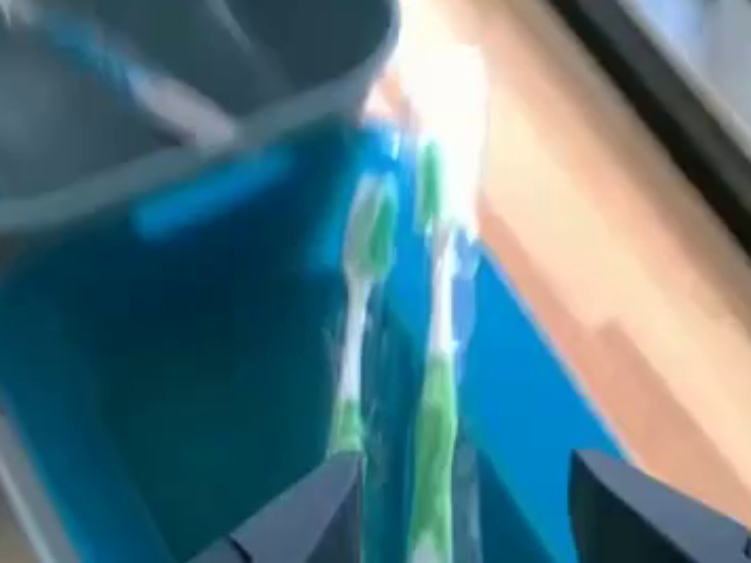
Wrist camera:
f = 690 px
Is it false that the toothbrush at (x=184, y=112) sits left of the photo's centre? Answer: No.
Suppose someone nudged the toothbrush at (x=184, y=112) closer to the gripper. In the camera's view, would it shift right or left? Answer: Right.
